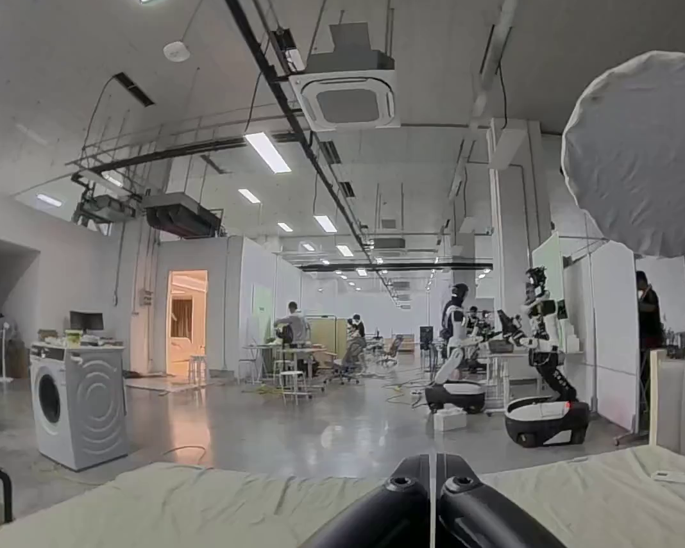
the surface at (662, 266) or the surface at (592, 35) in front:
The surface at (592, 35).
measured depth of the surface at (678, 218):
1.0m.
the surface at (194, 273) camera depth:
7.8m.
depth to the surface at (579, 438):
2.3m.
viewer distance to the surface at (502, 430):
3.0m.
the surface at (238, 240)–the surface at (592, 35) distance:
7.5m.
